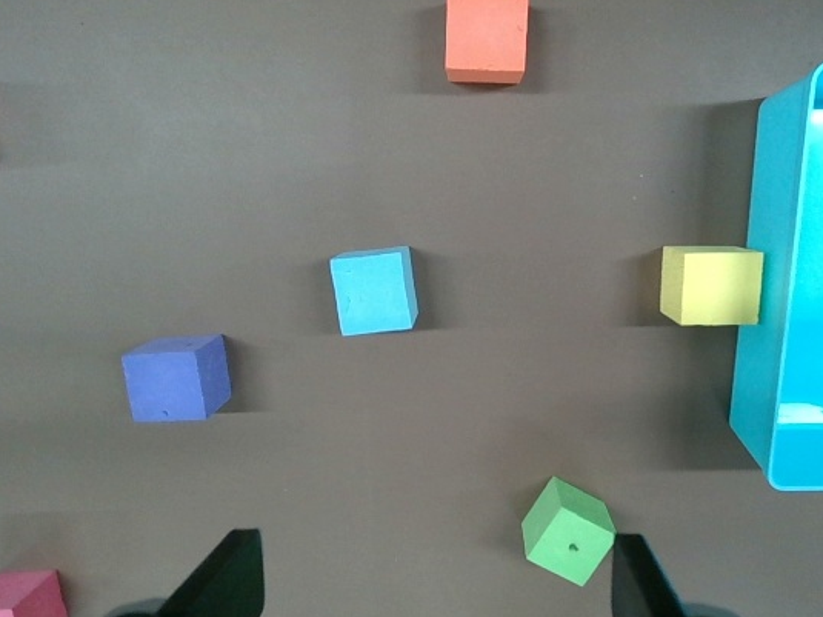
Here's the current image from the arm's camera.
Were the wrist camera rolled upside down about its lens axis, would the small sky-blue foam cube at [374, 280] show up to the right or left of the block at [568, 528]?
right
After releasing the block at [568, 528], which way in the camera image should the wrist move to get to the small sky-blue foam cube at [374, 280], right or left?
left
